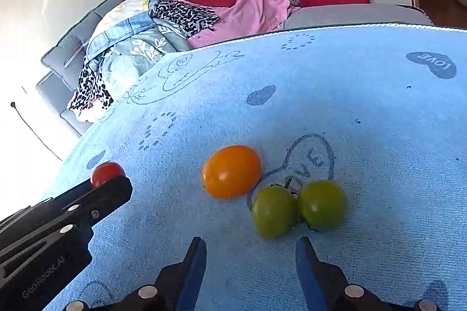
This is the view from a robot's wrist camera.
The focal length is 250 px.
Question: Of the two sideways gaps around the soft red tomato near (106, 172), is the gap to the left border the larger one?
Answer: no

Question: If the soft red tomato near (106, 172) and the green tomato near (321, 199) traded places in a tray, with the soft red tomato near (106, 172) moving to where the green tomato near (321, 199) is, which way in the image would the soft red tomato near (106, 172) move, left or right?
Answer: right

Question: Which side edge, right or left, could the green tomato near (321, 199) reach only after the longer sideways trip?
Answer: left

